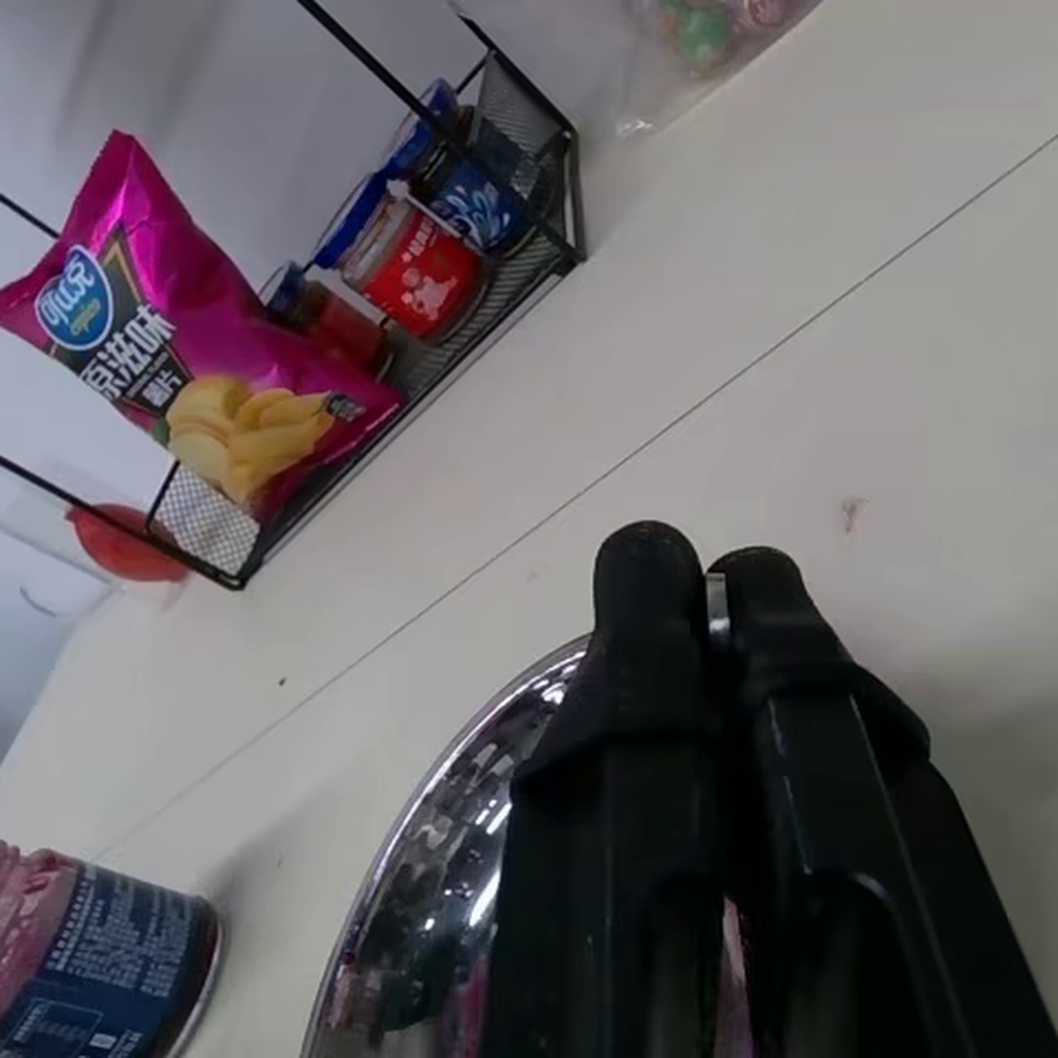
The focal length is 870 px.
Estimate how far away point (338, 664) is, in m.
0.349
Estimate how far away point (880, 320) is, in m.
0.218
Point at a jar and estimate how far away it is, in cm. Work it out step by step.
Location: (411, 263)
Endpoints: (366, 230), (464, 308)
Apparent size = √((464 - 366)² + (308 - 230)²) = 125 px
True size ≈ 6.2 cm
Distance = focal length × true size / apparent size = 870 × 6.2 / 125 = 43.2 cm
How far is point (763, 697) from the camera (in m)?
0.070
